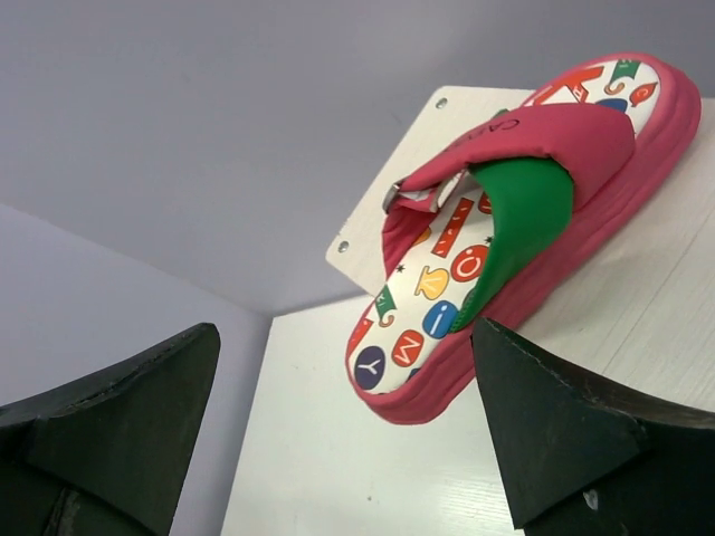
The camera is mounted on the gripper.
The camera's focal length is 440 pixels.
Query: how far to the pink strap from the fingertips
A: 0.136 meters
B: 0.093 meters
Result: A
